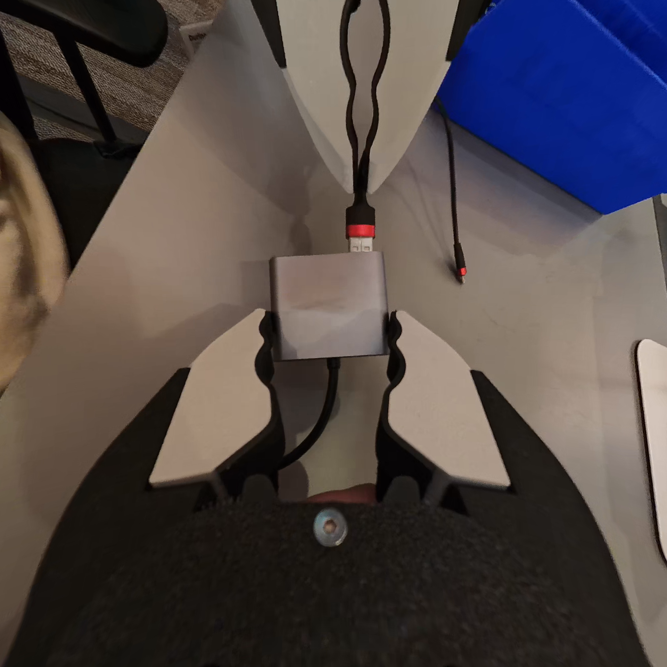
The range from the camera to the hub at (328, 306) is 13.6 cm.
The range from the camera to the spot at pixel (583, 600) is 4.5 cm.
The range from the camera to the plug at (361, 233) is 14.2 cm.
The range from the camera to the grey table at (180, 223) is 16.4 cm.
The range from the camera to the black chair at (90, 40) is 21.1 cm.
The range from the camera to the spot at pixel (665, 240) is 39.9 cm.
